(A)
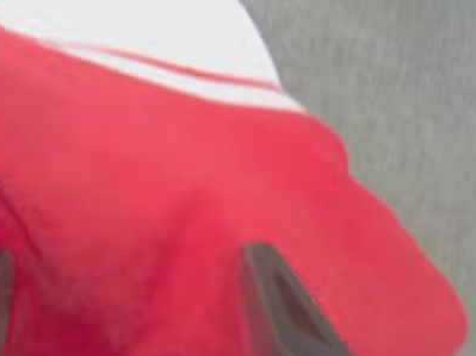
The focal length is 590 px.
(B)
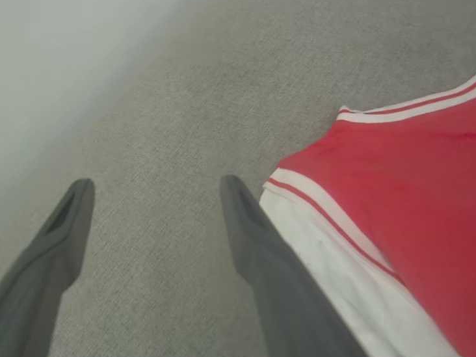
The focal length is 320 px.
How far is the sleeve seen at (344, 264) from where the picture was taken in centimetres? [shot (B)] 20.1
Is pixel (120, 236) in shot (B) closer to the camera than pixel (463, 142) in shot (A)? No
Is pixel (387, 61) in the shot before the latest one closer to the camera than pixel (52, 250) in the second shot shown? No
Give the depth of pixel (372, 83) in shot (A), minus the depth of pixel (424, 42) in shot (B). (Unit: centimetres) -11.0
